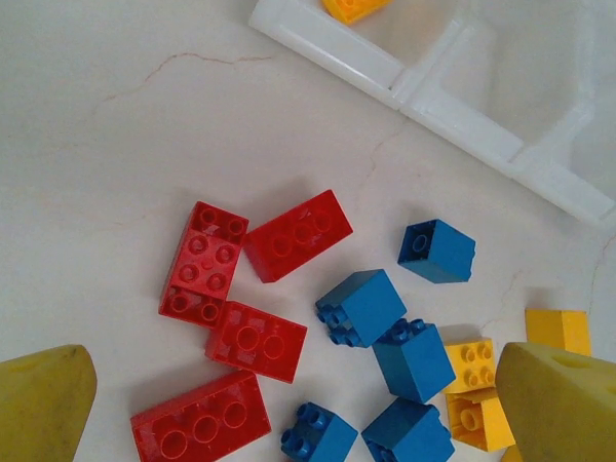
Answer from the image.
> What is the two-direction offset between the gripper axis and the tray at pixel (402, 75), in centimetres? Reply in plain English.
Needs 7.7 centimetres to the right and 3.8 centimetres up to point at the tray at pixel (402, 75).
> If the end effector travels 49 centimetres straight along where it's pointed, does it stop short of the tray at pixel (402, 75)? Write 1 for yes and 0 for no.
0
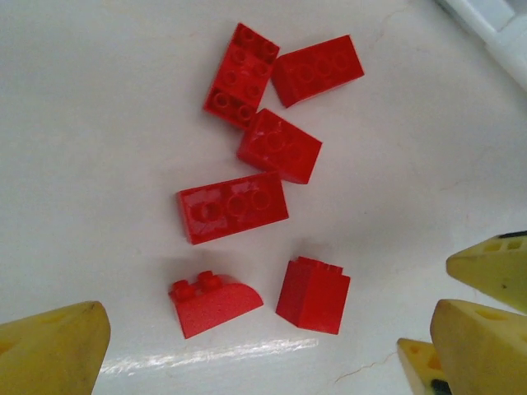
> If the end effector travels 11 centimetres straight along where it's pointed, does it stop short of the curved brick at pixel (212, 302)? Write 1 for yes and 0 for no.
0
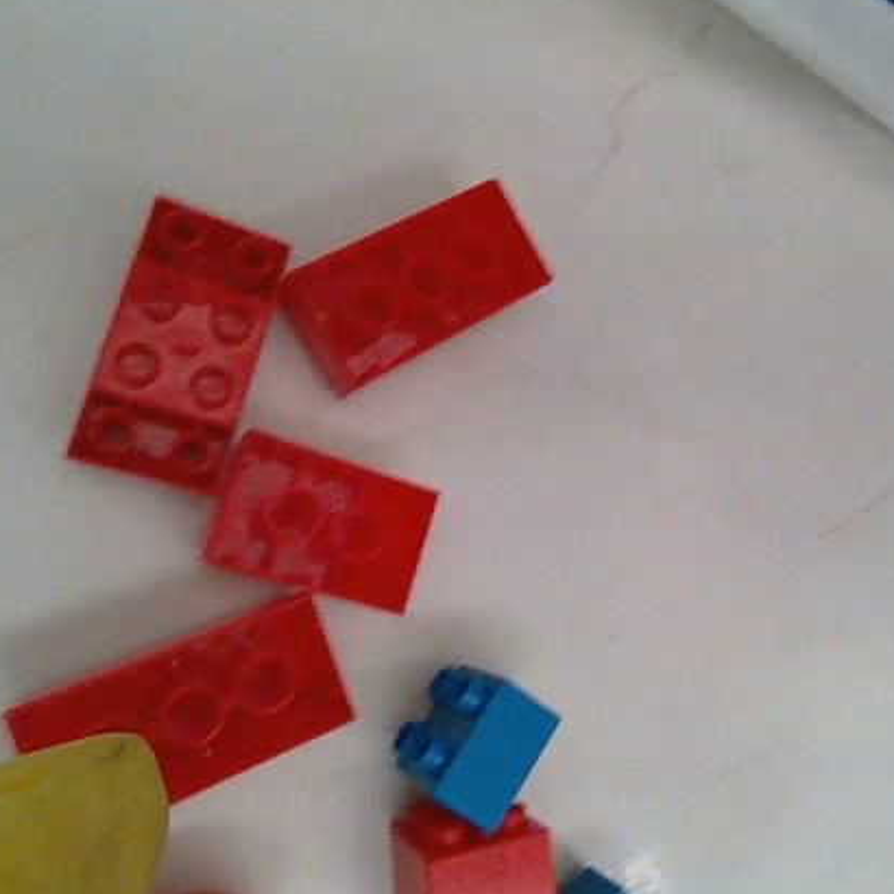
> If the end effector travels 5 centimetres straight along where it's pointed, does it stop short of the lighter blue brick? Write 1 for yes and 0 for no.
1
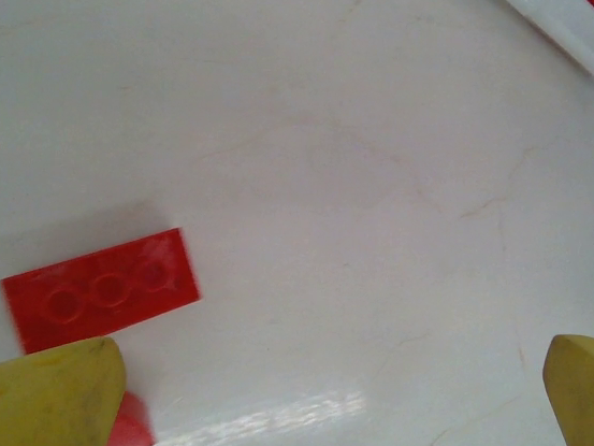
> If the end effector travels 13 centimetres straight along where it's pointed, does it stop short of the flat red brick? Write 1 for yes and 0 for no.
0
